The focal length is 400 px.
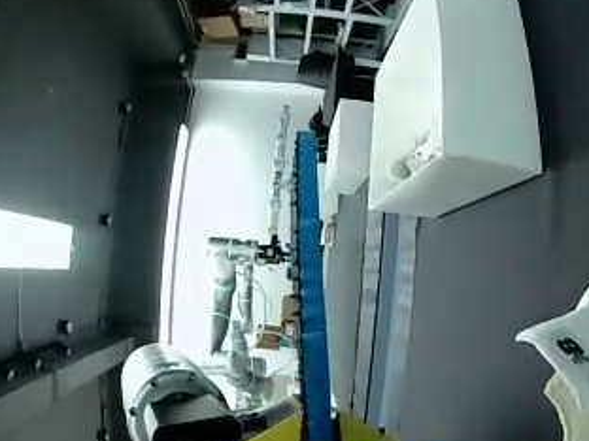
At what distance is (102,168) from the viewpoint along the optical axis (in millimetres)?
4479

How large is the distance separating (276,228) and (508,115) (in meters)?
3.81

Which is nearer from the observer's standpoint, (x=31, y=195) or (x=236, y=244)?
(x=236, y=244)

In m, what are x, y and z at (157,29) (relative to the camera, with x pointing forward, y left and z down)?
(4.225, 1.670, -2.355)

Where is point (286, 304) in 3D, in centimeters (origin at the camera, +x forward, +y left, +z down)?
(453.1, 10.3, 97.1)

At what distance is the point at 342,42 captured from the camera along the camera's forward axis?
435.3 cm

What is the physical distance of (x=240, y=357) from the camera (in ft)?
5.02

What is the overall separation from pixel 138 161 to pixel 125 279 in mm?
1555

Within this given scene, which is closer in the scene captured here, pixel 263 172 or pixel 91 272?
pixel 91 272

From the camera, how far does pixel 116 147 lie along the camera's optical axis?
4.76 m

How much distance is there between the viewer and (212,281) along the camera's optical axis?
1693 mm

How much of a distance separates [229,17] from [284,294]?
3.38 metres

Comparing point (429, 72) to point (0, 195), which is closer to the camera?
point (429, 72)

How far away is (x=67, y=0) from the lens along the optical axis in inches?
116.35

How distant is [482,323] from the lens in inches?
20.89

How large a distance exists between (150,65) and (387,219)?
498.9 centimetres

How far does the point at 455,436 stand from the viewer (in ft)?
1.78

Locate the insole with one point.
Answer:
(310,353)
